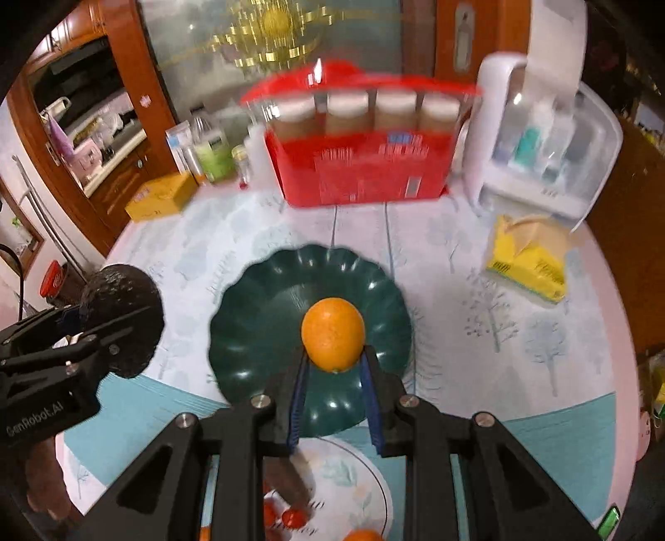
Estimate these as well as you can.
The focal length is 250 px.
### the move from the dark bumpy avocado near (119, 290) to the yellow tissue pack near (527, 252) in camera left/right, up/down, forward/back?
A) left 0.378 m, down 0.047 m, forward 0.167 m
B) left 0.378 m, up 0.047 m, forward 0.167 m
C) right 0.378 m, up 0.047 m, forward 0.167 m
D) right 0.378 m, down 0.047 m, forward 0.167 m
C

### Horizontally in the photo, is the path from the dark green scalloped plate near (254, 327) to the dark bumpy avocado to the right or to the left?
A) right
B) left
B

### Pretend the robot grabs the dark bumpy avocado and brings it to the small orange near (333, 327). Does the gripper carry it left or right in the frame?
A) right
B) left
A

